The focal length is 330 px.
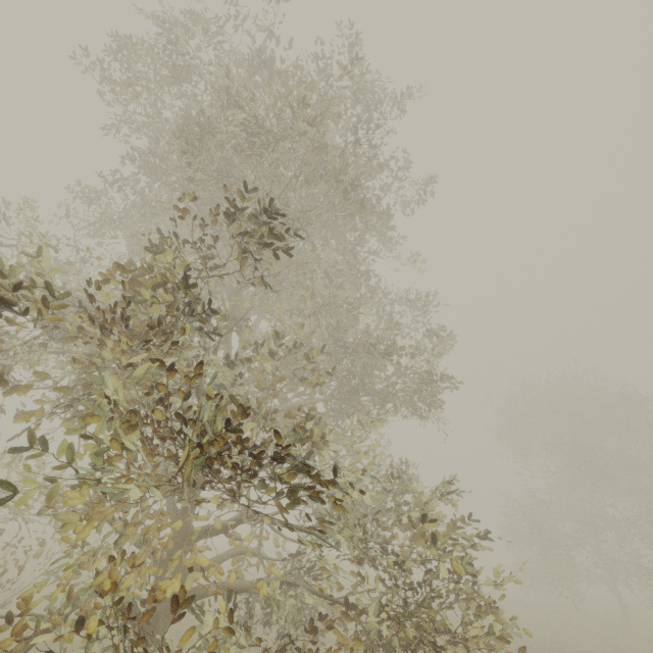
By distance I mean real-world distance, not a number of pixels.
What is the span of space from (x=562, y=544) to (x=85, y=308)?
29.2 m

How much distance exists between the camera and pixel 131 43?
7.35 m

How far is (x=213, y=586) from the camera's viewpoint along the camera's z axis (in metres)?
2.36

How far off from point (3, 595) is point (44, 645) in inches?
207

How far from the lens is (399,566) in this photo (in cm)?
432

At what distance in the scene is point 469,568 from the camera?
3615 millimetres

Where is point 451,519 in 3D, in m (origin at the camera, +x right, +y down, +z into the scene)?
(2.03, 3.14, 5.31)

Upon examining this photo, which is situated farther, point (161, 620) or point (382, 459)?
point (382, 459)

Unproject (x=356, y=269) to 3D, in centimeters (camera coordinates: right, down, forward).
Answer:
(84, -158, 909)

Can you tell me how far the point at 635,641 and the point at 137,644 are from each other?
28389 mm

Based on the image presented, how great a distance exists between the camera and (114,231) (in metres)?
9.77

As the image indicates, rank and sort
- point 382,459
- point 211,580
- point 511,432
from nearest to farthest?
point 382,459 < point 211,580 < point 511,432

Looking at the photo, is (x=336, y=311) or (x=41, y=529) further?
(x=41, y=529)

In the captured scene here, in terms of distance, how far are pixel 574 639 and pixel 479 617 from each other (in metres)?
20.7

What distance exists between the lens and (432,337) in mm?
8281

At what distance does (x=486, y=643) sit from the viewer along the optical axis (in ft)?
14.9

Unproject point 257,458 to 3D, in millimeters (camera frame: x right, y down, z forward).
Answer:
(-536, 1028, 2541)

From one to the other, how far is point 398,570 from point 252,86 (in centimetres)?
973

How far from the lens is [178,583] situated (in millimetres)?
2074

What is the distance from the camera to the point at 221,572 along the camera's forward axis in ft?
8.09

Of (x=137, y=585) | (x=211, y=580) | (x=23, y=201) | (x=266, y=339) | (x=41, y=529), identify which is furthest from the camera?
(x=41, y=529)

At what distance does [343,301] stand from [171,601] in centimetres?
688
